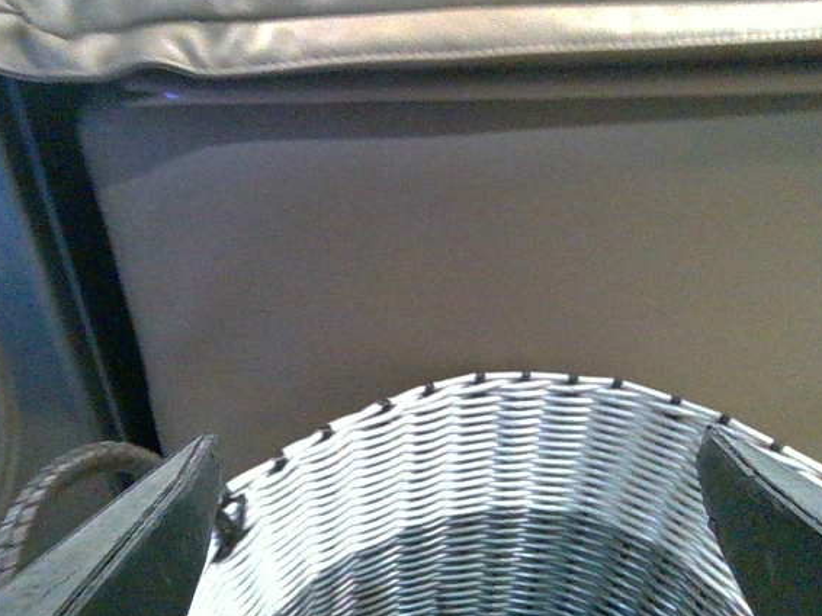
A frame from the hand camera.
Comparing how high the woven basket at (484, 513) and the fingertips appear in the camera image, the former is lower.
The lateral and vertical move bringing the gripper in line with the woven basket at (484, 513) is 0.055m to the right and 0.281m down.
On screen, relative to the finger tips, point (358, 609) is lower.
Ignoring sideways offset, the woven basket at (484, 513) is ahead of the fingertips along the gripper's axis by 0.227m.
